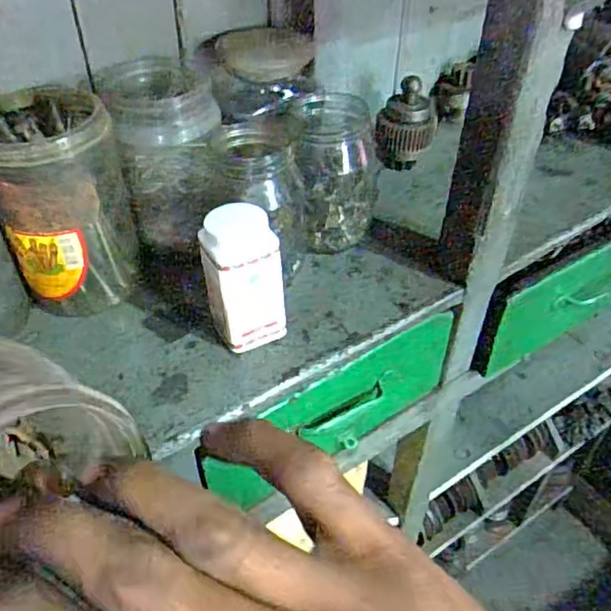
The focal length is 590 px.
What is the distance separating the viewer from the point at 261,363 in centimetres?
45.4

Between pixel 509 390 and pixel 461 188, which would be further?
pixel 509 390

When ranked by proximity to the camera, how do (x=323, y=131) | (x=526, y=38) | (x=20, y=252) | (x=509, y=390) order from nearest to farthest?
1. (x=526, y=38)
2. (x=20, y=252)
3. (x=323, y=131)
4. (x=509, y=390)

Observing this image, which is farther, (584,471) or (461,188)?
(584,471)

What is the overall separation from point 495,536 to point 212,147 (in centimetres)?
132.0

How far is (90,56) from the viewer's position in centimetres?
47.2

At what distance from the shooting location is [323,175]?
514 millimetres

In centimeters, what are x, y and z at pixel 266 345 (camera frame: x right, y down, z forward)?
(-3.1, 3.1, 46.7)

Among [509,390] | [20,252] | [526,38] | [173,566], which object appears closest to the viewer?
[173,566]

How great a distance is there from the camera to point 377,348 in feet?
1.604

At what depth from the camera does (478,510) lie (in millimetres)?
1168

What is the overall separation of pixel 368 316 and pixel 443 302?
70 millimetres

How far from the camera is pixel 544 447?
1267 millimetres

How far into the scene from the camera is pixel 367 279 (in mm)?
534

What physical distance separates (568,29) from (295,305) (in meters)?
0.275

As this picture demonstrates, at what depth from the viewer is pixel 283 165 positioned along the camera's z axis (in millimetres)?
461

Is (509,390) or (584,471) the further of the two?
(584,471)

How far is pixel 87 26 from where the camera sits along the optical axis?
461 mm

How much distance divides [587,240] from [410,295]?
0.763 feet

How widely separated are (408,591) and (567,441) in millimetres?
1256

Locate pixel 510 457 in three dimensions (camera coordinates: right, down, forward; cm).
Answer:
(40.8, 30.3, 122.0)

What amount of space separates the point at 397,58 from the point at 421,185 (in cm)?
15.4

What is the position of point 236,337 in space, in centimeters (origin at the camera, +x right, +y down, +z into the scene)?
(-5.3, 2.5, 45.1)
